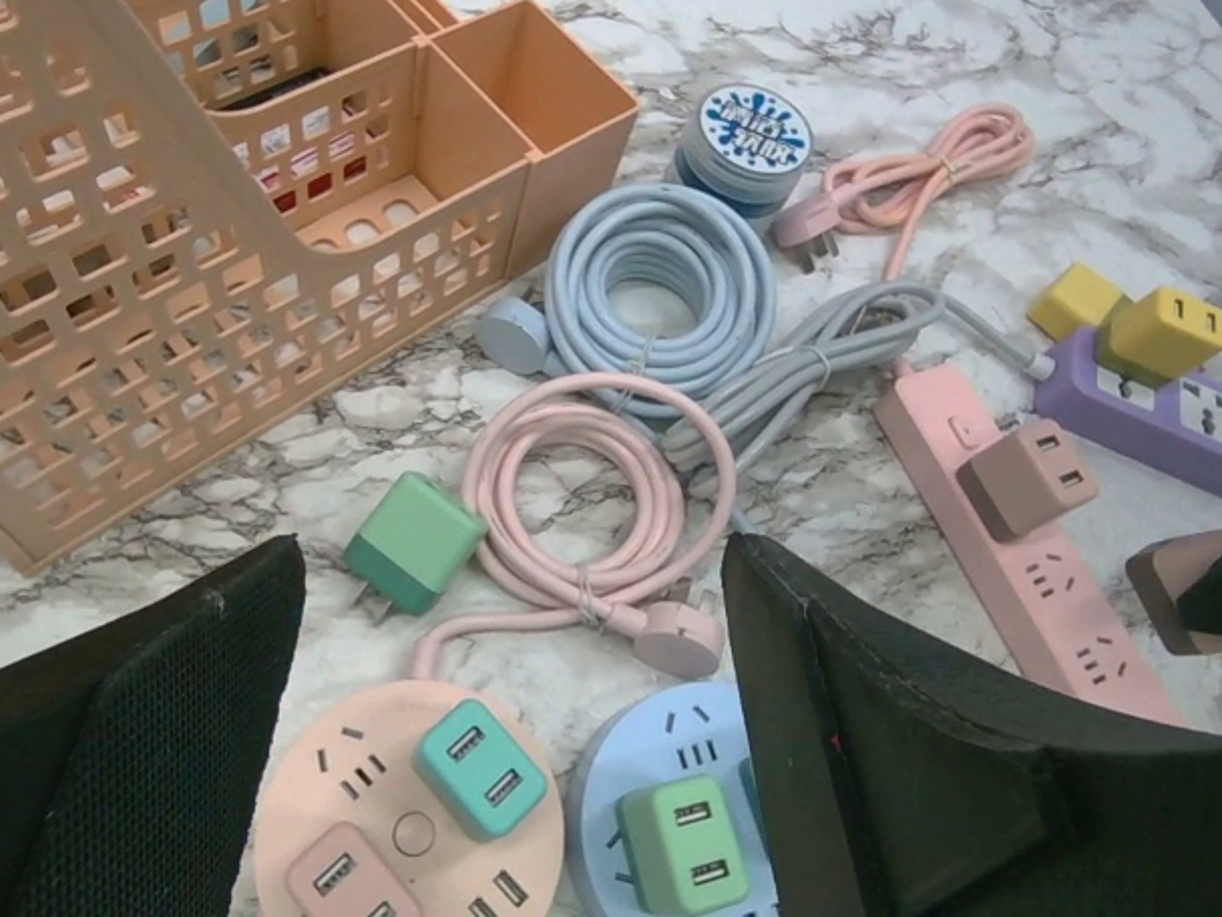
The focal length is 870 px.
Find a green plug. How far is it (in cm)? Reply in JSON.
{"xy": [676, 821], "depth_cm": 27.9}
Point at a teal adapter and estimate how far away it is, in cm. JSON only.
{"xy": [421, 533], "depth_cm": 34.4}
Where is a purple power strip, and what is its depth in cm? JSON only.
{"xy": [1196, 429], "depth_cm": 46.0}
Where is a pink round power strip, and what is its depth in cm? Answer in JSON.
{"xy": [344, 785], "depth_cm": 30.6}
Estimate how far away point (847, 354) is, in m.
0.413
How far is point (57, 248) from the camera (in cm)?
22.9
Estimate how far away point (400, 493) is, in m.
0.347
